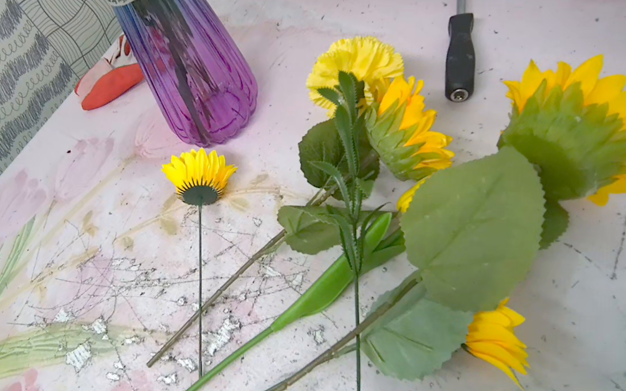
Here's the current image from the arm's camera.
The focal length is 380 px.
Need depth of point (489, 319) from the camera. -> 0.227m
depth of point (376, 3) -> 0.462m
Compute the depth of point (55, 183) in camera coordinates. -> 0.451m
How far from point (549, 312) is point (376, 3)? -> 0.337m
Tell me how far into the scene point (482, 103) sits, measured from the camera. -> 0.359m
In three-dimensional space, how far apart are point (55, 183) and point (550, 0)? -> 0.564m
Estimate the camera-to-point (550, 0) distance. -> 0.400m
